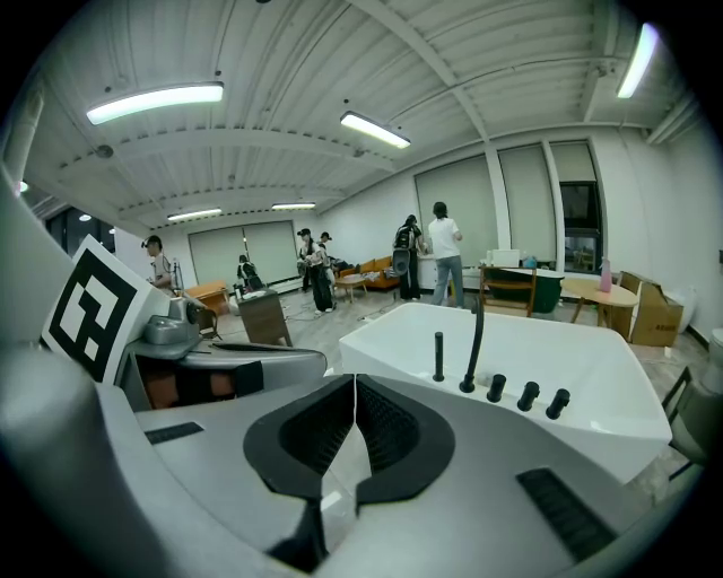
### Which is at less depth: point (252, 252) or point (452, 227)?
point (452, 227)

### Which is at less depth: point (305, 221) or point (257, 301)?
point (257, 301)

### Which is at less depth: point (487, 235) or point (245, 226)?
point (487, 235)

### I want to know how far point (252, 252) is from point (452, 227). No need to be exact.
5.3 meters

### So how far away from us is point (331, 281) in this picture? No need to be exact.
3.2 meters

### Q: distance between point (331, 281) and point (257, 301)? No need to be exact.
1.6 meters

